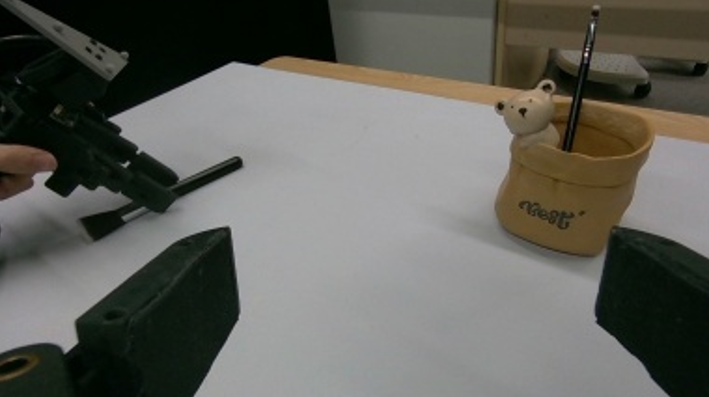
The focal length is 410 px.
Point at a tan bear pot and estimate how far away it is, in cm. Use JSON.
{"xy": [571, 185], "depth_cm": 23.2}
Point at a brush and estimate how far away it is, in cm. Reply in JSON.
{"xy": [185, 185], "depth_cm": 37.9}
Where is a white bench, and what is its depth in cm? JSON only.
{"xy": [359, 246], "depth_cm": 29.7}
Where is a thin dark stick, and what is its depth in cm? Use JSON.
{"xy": [575, 105], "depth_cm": 25.9}
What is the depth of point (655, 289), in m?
0.078
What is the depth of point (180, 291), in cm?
6.9
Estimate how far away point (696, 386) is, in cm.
7.0
